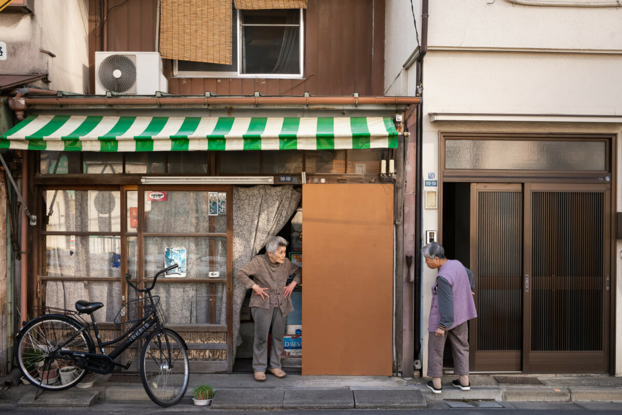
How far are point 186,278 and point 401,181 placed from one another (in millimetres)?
3405

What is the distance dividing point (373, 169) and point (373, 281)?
5.28 feet

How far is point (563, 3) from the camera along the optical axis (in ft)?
21.2

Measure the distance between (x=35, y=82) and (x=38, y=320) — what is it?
3249mm

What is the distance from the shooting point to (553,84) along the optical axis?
655 centimetres

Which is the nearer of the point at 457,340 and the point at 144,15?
the point at 457,340

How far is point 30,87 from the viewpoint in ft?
21.0

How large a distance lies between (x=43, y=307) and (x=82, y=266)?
79 cm

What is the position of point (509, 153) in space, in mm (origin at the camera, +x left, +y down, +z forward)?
(-2840, -774, 6660)

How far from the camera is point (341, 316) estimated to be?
6.55 m

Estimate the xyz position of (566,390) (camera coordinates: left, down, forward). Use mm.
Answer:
(-3314, 2378, 6051)

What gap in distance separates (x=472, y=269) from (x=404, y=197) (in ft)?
4.69

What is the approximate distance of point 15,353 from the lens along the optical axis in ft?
19.7

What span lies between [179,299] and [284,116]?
307 centimetres

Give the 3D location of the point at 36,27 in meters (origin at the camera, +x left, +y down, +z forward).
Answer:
(3.85, -2.52, 6.53)

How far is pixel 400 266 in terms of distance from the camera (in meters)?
6.58

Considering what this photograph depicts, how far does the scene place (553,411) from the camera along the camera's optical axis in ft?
18.5

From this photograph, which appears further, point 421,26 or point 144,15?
point 144,15

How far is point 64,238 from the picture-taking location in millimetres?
6852

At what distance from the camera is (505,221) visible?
669 centimetres

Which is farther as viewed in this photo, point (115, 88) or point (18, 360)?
point (115, 88)
